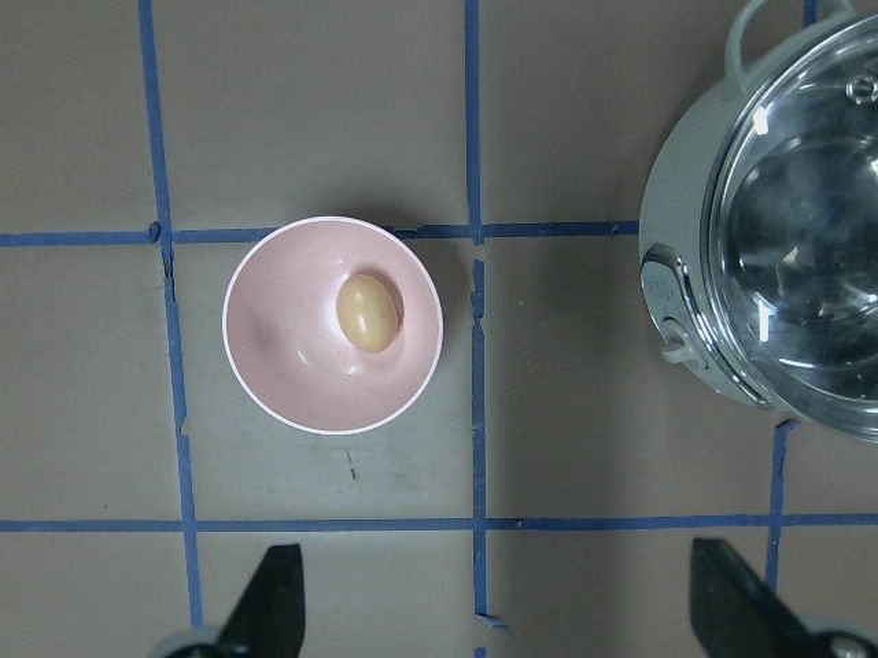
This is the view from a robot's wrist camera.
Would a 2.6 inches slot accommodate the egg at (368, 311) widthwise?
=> yep
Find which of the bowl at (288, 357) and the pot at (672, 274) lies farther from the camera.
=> bowl
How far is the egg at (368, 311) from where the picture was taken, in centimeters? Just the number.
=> 45.9
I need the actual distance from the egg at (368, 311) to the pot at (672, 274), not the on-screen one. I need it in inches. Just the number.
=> 8.2
